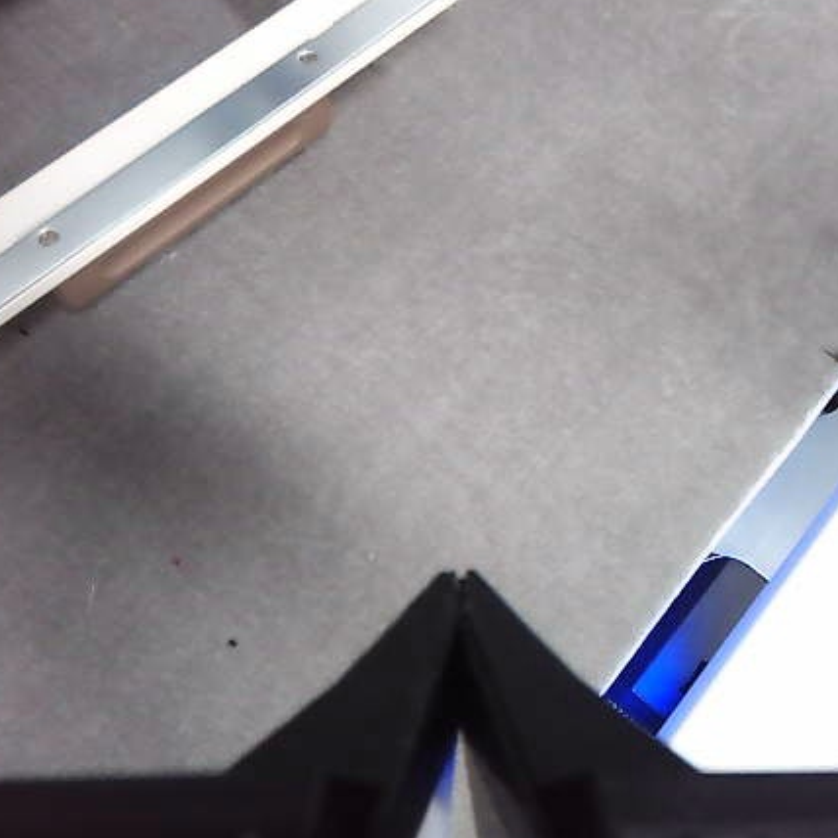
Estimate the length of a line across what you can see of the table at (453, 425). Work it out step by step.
Real size ≈ 24.6 cm
Endpoints: (273, 176), (623, 660)
Apparent size = sqrt((623 - 273)^2 + (660 - 176)^2) = 597 px
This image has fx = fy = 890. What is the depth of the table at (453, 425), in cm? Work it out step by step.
Distance = focal length * real size / apparent size = 890 * 24.6 / 597 = 36.7 cm
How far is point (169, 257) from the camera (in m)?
0.368
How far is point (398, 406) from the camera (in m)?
0.355
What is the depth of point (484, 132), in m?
0.402
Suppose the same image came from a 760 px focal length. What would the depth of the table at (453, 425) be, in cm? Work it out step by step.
Distance = focal length * real size / apparent size = 760 * 24.6 / 597 = 31.3 cm
